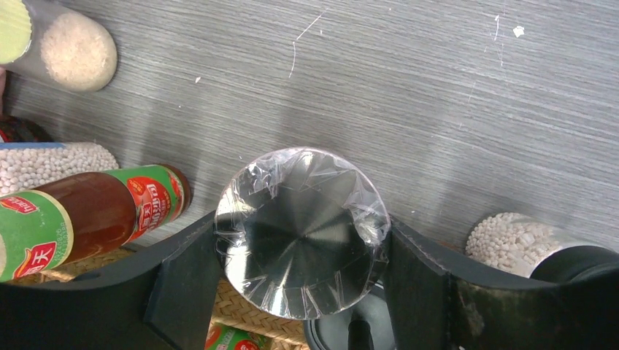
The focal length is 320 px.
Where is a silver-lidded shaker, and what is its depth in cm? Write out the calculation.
Position in the image: (303, 230)
Endpoints: (267, 154), (337, 312)
Span in the image = √((337 − 267)² + (312 − 154)²) = 173 px
Physical span ≈ 6.7 cm
Distance = focal length × physical span ÷ span in the image = 320 × 6.7 ÷ 173 = 12.4 cm
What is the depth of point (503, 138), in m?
0.254
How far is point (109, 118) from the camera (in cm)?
28.2
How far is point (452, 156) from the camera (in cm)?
25.9
